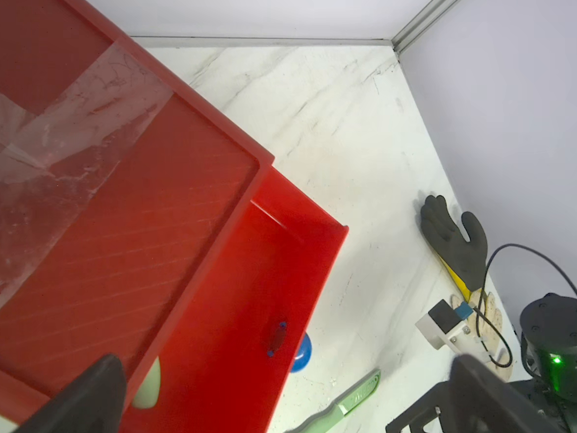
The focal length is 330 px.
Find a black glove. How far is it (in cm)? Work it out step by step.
Pixel: (463, 255)
Opposite edges: (430, 195), (484, 278)
Apparent size = √((484 − 430)² + (278 − 195)²) = 99 px
True size ≈ 18.1 cm
Distance = focal length × true size ÷ apparent size = 330 × 18.1 ÷ 99 = 60.3 cm
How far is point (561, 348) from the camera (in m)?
0.281
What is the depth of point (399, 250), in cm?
57.9
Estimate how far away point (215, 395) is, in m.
0.239
